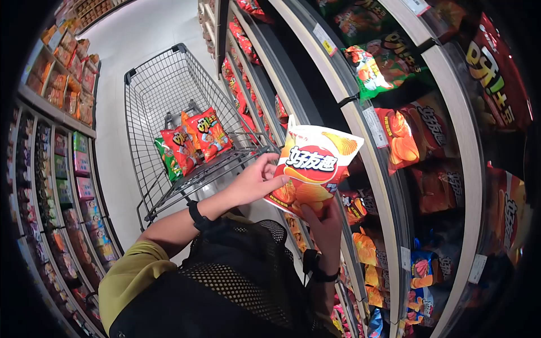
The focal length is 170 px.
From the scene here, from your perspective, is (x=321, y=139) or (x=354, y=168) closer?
(x=321, y=139)

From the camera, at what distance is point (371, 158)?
354 millimetres

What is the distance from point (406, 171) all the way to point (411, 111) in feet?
0.595

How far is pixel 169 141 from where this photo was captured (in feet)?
2.171

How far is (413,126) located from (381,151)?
10.4cm

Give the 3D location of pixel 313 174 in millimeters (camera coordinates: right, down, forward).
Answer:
(79, 20, 324)

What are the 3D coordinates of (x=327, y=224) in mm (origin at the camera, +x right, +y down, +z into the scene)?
(115, 124, 333)

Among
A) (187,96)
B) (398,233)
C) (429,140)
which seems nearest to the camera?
(429,140)

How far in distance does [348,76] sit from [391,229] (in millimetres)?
404

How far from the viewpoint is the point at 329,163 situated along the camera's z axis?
31.3 cm

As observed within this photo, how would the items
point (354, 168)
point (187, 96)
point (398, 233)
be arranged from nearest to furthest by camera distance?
point (398, 233), point (354, 168), point (187, 96)

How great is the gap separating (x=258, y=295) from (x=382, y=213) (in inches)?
13.48

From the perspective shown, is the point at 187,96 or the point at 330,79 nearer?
the point at 330,79

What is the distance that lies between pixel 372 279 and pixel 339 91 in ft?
2.532

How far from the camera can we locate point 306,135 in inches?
12.89

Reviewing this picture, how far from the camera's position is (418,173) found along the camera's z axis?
1.208ft

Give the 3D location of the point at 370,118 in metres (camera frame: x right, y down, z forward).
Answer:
(0.224, -0.105, 0.344)

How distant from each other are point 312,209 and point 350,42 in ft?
1.502

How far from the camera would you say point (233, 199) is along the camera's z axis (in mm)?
327

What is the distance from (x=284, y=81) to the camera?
1.996 feet

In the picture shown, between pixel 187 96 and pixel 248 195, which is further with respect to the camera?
pixel 187 96

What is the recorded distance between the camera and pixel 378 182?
0.353 m

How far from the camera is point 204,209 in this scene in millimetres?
314
